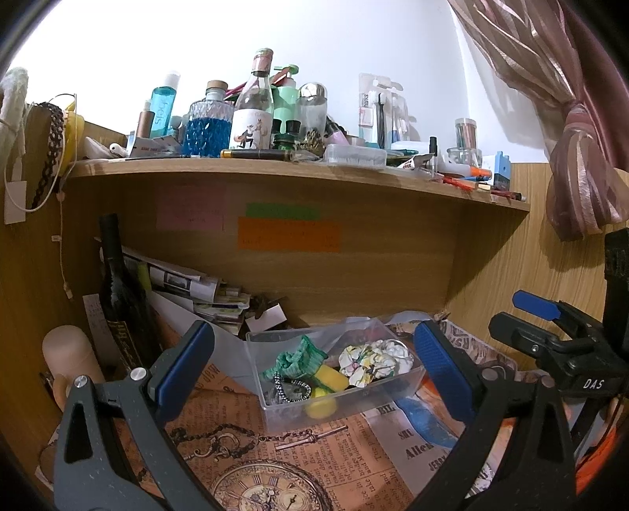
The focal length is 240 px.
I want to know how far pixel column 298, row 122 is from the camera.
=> Somewhere near 11.5 inches.
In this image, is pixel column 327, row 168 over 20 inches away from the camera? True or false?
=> false
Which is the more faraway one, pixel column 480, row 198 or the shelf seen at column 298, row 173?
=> That's pixel column 480, row 198.
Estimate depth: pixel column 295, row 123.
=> It's about 11.5 inches away.
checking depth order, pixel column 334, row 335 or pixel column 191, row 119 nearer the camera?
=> Pixel column 191, row 119 sits closer.
